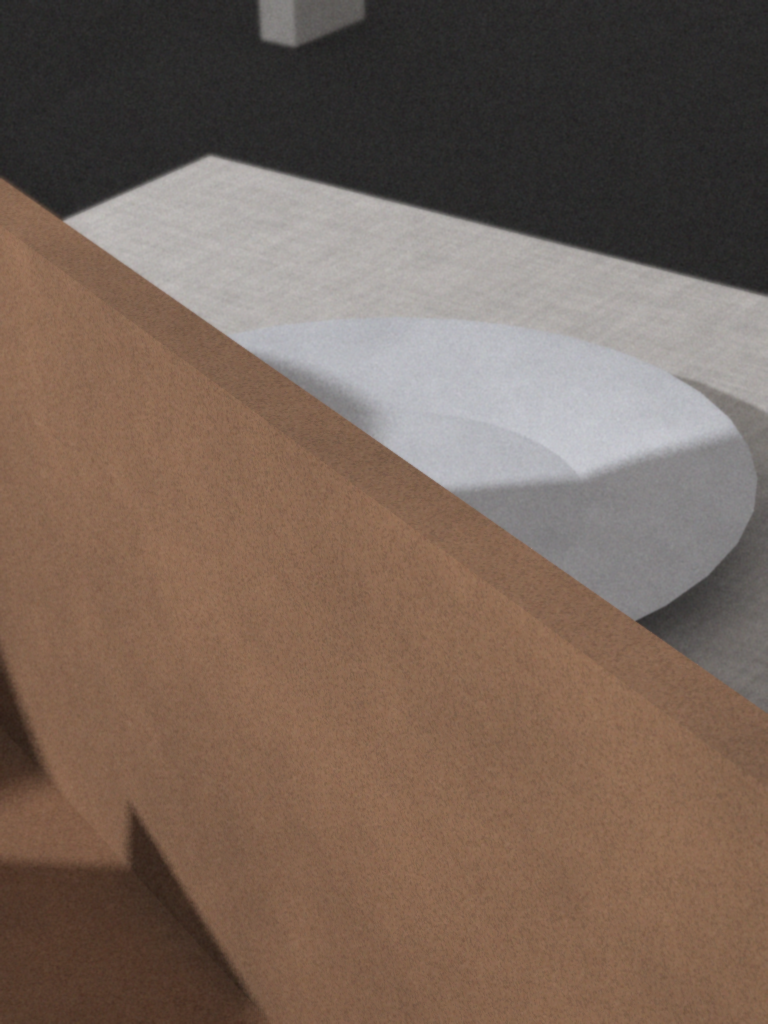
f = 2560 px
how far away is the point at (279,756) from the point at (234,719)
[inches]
0.8
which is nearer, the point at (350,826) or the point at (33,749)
point at (350,826)
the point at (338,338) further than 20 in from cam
Yes
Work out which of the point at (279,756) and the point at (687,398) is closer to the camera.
point at (279,756)
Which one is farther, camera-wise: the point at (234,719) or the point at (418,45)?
point at (418,45)
